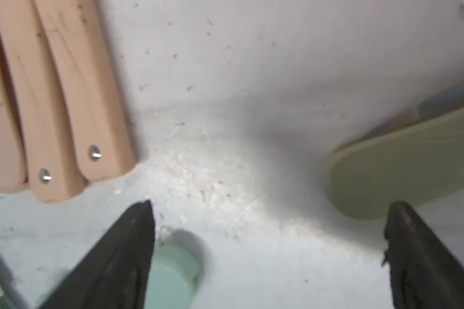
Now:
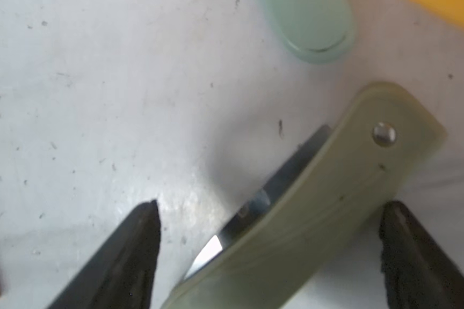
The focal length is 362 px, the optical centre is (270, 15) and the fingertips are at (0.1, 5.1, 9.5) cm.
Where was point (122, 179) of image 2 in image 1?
[282, 56]
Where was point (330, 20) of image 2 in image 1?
out of view
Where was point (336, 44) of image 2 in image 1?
out of view
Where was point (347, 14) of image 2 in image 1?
out of view
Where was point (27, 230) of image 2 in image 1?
[172, 101]
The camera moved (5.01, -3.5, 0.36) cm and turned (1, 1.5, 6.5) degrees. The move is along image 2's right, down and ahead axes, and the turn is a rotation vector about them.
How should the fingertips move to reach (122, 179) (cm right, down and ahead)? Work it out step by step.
In image 1: (282, 56)
Lens distortion: small
Without the rotation = (282, 56) rotated by (-1, -1.5, -6.5) degrees = (277, 61)
Disparity in x = 277 − 122 = 155 px
Pixels from centre = 277 − 270 = 7 px
Depth = (focal length × move right − pixels from centre × move ahead) ÷ disparity = (362 × 5.01 − 7 × 0.36) ÷ 155 = (1813.62 − 2.52) ÷ 155 = 1811.1 ÷ 155 = 11.7 cm
Right of the camera ≈ -4.8 cm
Down from the camera ≈ 5.0 cm
From the fingertips = (right, down, depth) − fingertips = (-4.8, 5.0, 11.7) − (0.1, 5.1, 9.5) = (-4.9, -0.1, 2.2) cm
Between the fingers? no
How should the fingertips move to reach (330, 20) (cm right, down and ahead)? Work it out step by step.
In image 1: out of view, so can't triangulate
Depth by eye ≈ 9.2 cm
Right of the camera = (x − centre x) × depth ÷ focal length = (330 − 270) × 9.2 ÷ 362 = 1.5 cm
Down from the camera = (y − centre y) × depth ÷ focal length = (20 − 15) × 9.2 ÷ 362 = 0.1 cm
From the fingertips = (right, down, depth) − fingertips = (1.5, 0.1, 9.2) − (0.1, 5.1, 9.5) = (1.4, -5.0, -0.3) cm
Between the fingers? no
